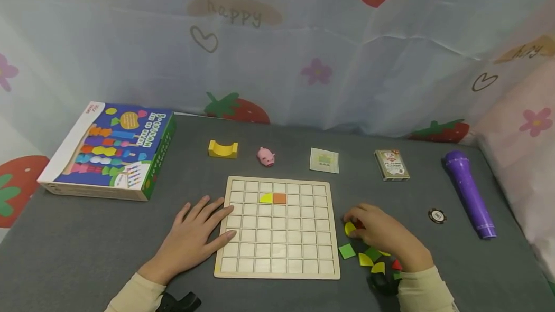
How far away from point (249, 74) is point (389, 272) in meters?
0.518

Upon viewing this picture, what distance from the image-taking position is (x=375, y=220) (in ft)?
1.518

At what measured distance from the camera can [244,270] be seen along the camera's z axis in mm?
467

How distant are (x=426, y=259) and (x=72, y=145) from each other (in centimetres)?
66.1

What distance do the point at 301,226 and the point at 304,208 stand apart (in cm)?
4.6

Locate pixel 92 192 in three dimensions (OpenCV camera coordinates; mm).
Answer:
(-333, 74, 498)

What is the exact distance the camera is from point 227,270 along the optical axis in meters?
0.464

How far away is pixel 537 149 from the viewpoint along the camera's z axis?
22.34 inches

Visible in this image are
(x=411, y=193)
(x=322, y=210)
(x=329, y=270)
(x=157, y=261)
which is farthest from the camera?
(x=411, y=193)

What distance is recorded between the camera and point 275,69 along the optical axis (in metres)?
0.582

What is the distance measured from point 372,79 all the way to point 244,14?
31.1 cm

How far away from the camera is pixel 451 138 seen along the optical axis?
754mm

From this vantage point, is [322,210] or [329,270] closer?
[329,270]

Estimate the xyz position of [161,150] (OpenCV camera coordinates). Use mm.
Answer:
(-240, -11, 570)

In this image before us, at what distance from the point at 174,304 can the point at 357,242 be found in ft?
1.101

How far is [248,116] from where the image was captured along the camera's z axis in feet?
2.282

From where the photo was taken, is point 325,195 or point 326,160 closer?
point 325,195

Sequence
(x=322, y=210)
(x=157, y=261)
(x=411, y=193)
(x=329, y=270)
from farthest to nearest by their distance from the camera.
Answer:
(x=411, y=193) > (x=322, y=210) > (x=329, y=270) > (x=157, y=261)

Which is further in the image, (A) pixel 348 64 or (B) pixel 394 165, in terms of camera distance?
(B) pixel 394 165

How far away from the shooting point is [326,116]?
27.72 inches

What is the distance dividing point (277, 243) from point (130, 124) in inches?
15.88

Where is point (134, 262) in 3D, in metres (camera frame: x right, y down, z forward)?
(-0.242, 0.200, 0.459)

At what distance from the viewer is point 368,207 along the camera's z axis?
502mm
